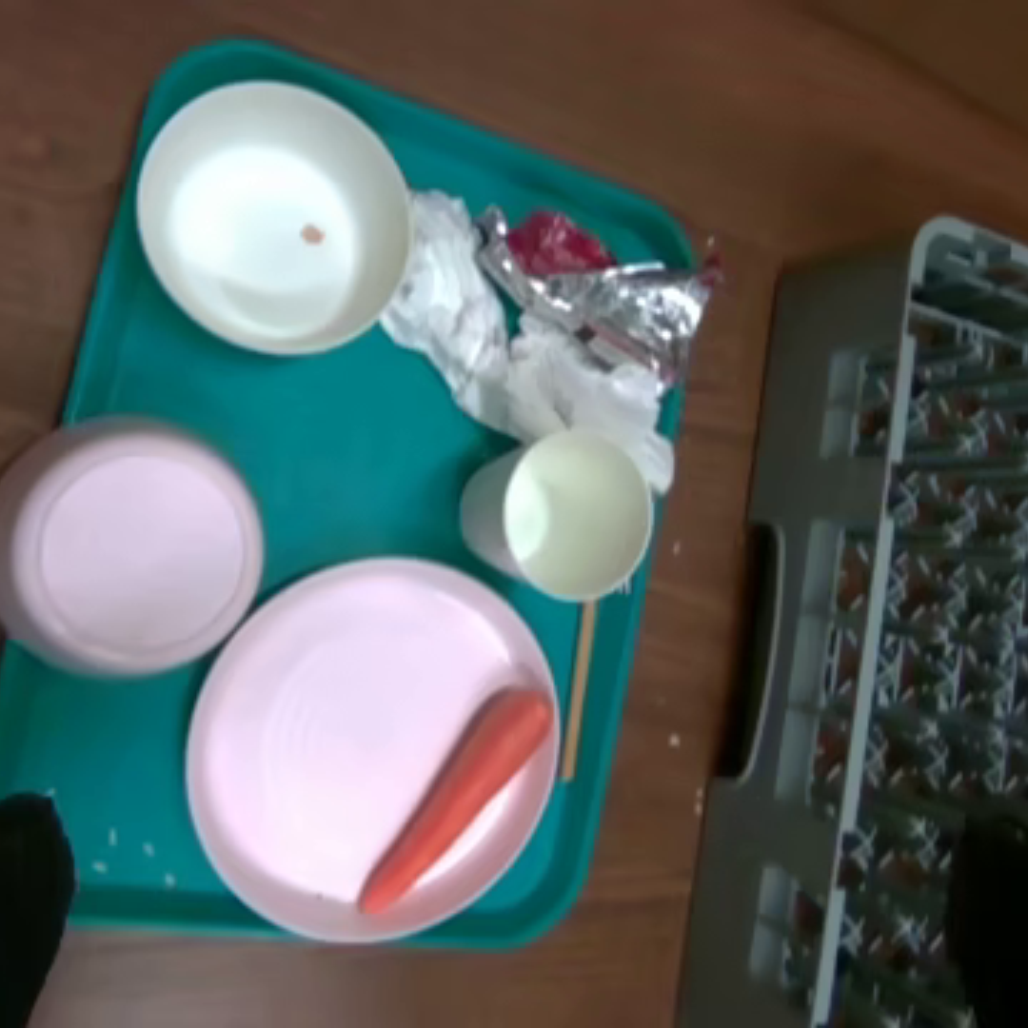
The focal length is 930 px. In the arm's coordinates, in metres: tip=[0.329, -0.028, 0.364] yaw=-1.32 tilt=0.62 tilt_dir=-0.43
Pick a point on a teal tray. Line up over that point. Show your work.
Teal tray: pixel (341, 426)
Where the gripper would land: (194, 605)
Error right in the image ≈ 0.073 m
Error up in the image ≈ 0.083 m
Image right, in the arm's axes = (cos(yaw), sin(yaw)) = (cos(-1.32), sin(-1.32)) = (0.248, -0.969)
Image up, in the arm's axes = (-sin(yaw), cos(yaw)) = (0.969, 0.248)
Move = error right × image right + error up × image up = 0.073 × (0.248, -0.969) + 0.083 × (0.969, 0.248) = (0.099, -0.050) m
New position = tip + move = (0.329, -0.028) + (0.099, -0.050) = (0.428, -0.078) m
Length of the move = √(0.099² + (-0.050)²) = 0.111 m
Lined up before moving (within 0.02 m)? 0.111 ≥ 0.02, so no
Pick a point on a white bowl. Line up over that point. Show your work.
White bowl: pixel (269, 201)
Where the gripper would land: (194, 605)
Error right in the image ≈ 0.036 m
Error up in the image ≈ 0.187 m
Image right, in the arm's axes = (cos(yaw), sin(yaw)) = (cos(-1.32), sin(-1.32)) = (0.248, -0.969)
Image up, in the arm's axes = (-sin(yaw), cos(yaw)) = (0.969, 0.248)
Move = error right × image right + error up × image up = 0.036 × (0.248, -0.969) + 0.187 × (0.969, 0.248) = (0.190, 0.011) m
New position = tip + move = (0.329, -0.028) + (0.190, 0.011) = (0.519, -0.017) m
Length of the move = √(0.190² + 0.011²) = 0.190 m
Lined up before moving (within 0.02 m)? 0.190 ≥ 0.02, so no
